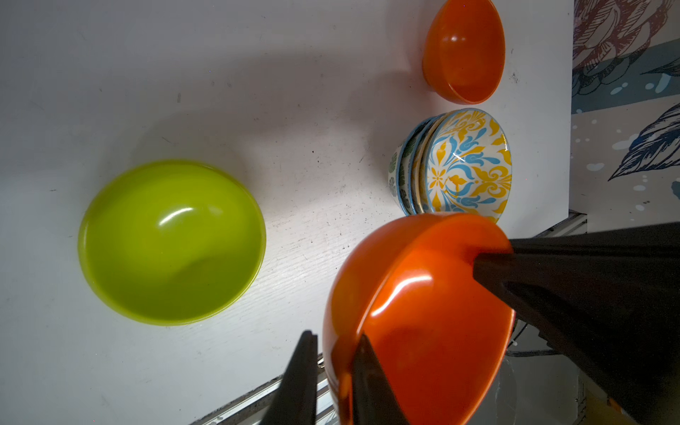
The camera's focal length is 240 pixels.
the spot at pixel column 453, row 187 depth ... 11.2 in
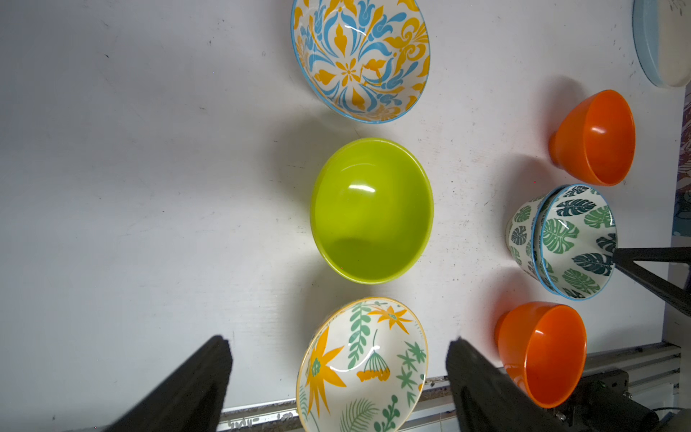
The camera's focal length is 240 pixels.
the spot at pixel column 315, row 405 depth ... 8.1 in
